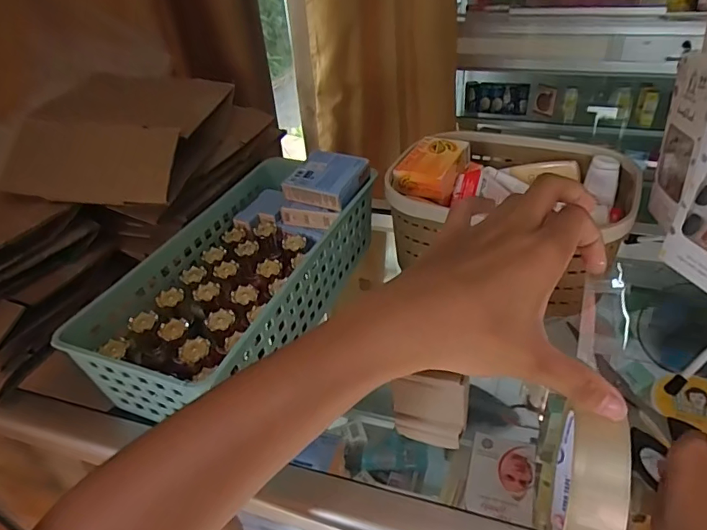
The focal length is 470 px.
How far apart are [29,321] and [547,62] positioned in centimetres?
163.4

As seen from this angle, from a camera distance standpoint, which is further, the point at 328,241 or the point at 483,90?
the point at 483,90

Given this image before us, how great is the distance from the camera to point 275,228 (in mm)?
471

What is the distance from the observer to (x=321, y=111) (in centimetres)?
106.6

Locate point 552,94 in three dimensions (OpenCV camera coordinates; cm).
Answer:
(67.8, -57.9, 159.2)

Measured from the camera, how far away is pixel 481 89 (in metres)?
1.659

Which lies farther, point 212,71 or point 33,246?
point 212,71

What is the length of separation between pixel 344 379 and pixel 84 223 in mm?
356

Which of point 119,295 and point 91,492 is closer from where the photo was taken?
point 91,492

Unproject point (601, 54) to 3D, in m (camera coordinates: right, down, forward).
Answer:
(0.771, -0.651, 1.452)

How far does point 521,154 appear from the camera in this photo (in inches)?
19.11

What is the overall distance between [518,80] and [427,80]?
52.9 centimetres

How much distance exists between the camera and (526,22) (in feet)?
5.026

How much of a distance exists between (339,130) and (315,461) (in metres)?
0.818

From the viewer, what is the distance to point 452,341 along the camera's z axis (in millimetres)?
207

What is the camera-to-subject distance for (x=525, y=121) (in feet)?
5.496

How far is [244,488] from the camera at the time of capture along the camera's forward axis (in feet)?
0.763

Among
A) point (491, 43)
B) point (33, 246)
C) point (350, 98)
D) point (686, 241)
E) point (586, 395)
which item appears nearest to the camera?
point (586, 395)

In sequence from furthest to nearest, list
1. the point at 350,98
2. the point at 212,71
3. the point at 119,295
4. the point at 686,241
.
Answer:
1. the point at 350,98
2. the point at 212,71
3. the point at 119,295
4. the point at 686,241

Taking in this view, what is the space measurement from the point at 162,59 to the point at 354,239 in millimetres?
409

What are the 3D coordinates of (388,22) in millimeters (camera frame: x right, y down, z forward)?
(80, -536, 1056)

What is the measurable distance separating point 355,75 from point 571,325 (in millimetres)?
823

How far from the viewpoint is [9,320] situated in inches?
15.76
